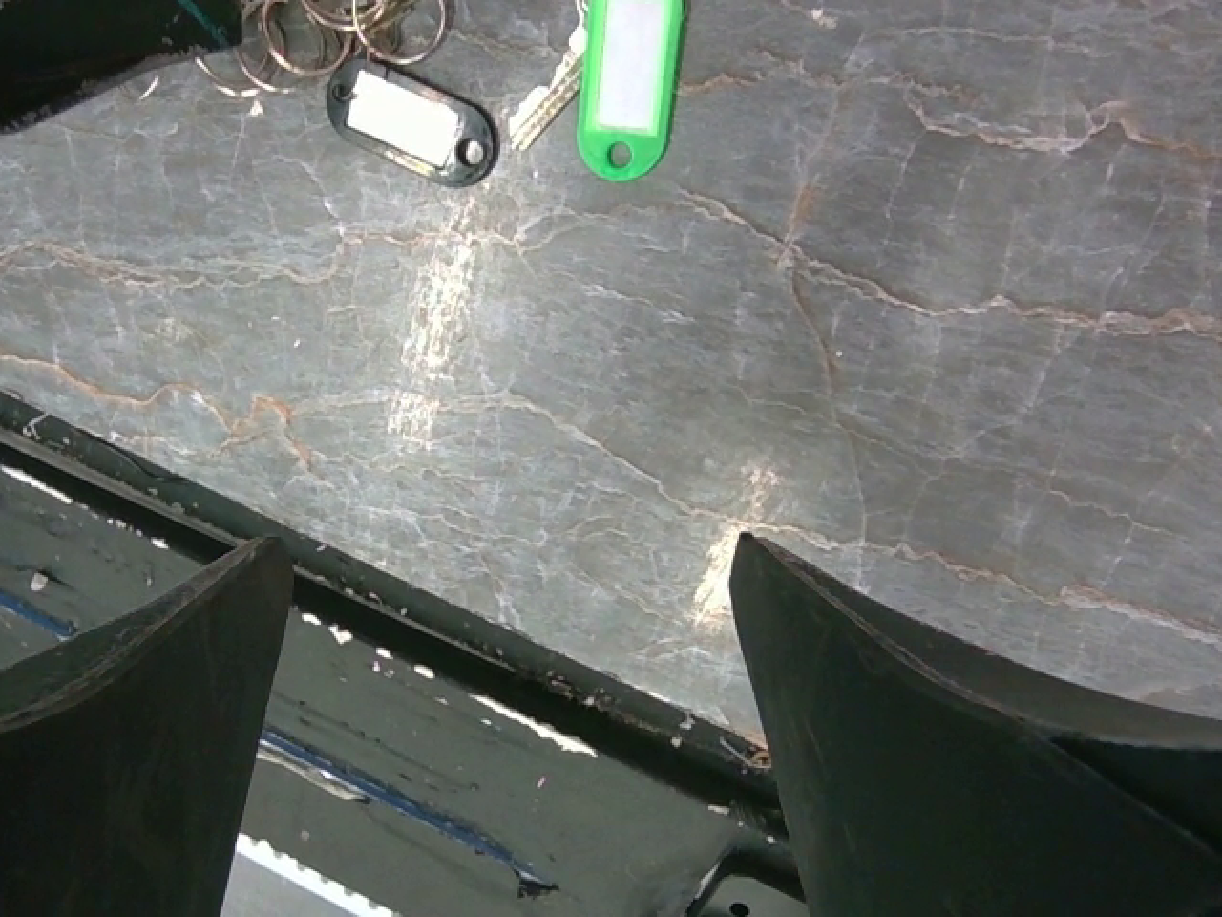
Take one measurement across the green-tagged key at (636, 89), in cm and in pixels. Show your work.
Actual size ≈ 2.2 cm
Edge pixels: (583, 86), (673, 92)
Size in the image = √((673 − 583)² + (92 − 86)²) = 90 px
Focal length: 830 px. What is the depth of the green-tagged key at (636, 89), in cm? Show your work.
Distance from the camera = focal length × actual size / size in the image = 830 × 2.2 / 90 = 20.3 cm
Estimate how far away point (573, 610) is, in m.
0.256
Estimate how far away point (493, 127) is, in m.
0.213
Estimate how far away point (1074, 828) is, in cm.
5.9
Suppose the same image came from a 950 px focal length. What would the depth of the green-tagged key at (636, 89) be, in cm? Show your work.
Distance from the camera = focal length × actual size / size in the image = 950 × 2.2 / 90 = 23.2 cm
